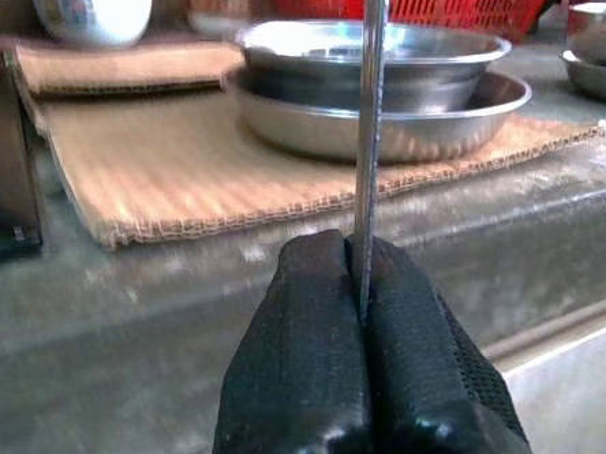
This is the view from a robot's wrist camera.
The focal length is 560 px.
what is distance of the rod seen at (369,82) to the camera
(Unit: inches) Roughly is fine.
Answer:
3 inches.
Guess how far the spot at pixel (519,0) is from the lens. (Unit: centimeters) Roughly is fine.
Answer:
66 centimeters.
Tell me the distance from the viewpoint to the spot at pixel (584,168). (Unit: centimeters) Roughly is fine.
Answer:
30 centimeters.
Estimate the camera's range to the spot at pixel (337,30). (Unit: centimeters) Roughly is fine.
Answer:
37 centimeters.
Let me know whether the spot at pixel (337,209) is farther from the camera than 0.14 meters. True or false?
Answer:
True.
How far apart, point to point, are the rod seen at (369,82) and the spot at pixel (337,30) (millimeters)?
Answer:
318 millimeters.
